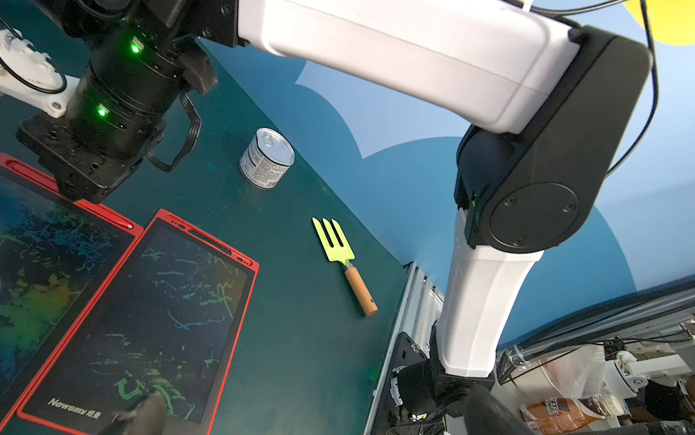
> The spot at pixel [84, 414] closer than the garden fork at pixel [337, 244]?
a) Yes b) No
a)
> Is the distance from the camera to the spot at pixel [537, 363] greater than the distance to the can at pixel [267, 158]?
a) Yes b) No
a)
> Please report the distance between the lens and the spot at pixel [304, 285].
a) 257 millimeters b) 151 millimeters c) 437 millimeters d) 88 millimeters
c)
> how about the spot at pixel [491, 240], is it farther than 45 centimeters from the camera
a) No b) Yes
a)
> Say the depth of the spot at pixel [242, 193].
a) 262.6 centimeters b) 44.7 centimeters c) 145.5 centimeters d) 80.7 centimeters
b)
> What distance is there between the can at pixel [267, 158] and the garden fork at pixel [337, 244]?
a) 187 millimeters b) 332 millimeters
a)
